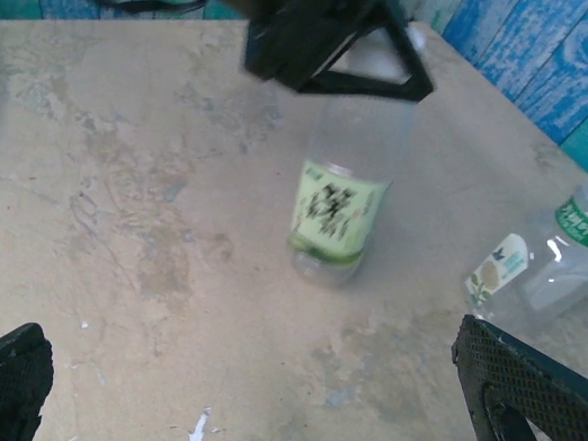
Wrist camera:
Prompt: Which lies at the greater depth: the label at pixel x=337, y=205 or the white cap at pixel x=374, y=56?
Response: label

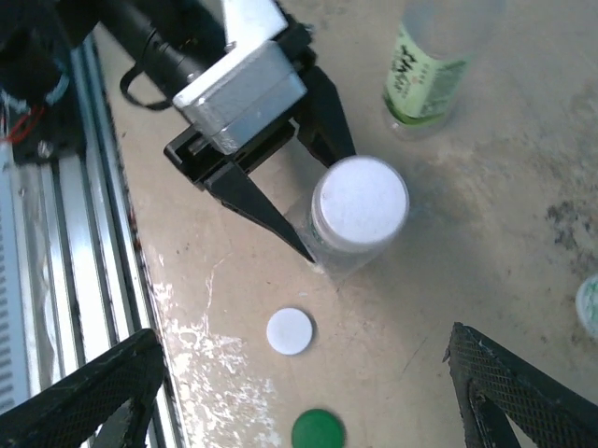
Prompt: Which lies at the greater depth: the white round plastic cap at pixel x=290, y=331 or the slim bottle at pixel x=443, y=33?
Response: white round plastic cap

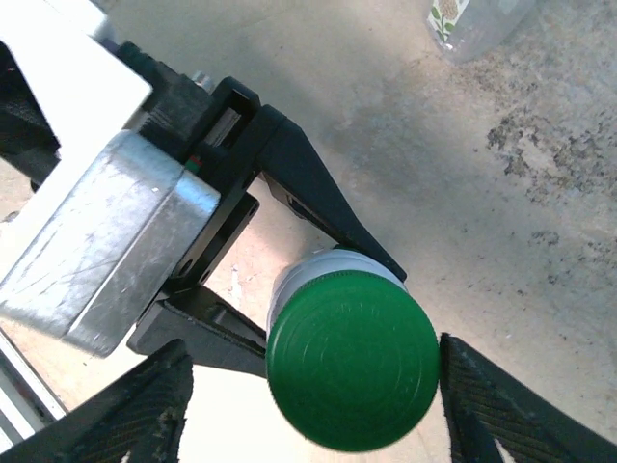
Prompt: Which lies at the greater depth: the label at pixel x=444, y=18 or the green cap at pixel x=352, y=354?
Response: label

